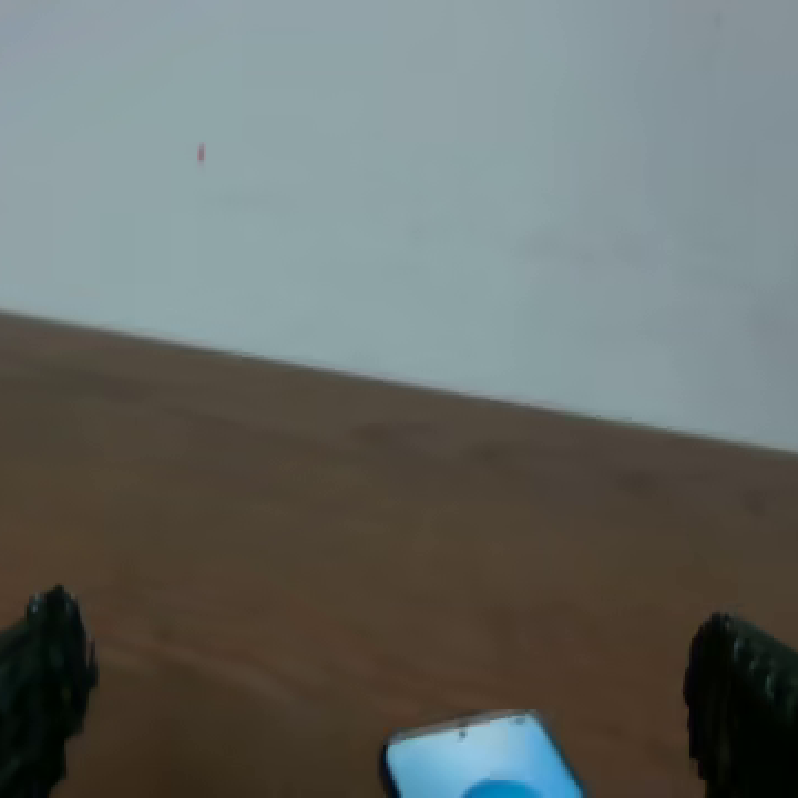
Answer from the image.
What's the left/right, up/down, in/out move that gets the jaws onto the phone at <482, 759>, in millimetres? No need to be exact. right 39 millimetres, down 189 millimetres and forward 128 millimetres
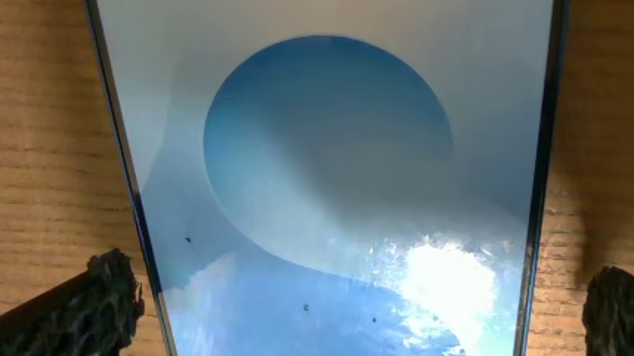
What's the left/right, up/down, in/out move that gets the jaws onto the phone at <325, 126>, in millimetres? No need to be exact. left 5 millimetres, up 37 millimetres and forward 2 millimetres
